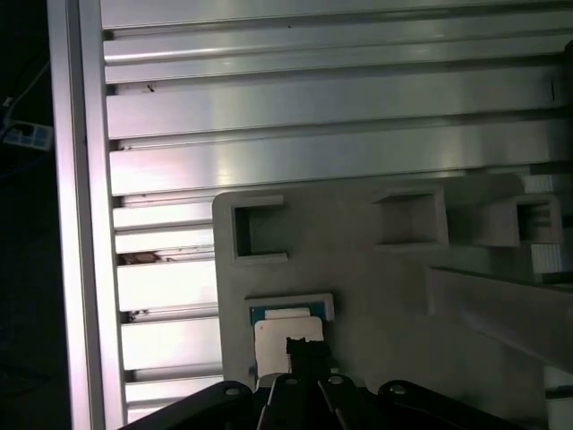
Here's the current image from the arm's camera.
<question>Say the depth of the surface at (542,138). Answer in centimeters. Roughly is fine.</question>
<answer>25 centimeters.</answer>
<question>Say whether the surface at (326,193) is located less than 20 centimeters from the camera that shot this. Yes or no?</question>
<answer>No.</answer>
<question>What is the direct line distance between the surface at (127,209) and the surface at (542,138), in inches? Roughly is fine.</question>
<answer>12 inches.</answer>
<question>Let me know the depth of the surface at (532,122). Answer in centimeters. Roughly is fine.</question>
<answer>25 centimeters.</answer>
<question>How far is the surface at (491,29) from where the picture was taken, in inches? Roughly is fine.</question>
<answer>10 inches.</answer>
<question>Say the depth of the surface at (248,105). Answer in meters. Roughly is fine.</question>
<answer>0.25 meters.</answer>
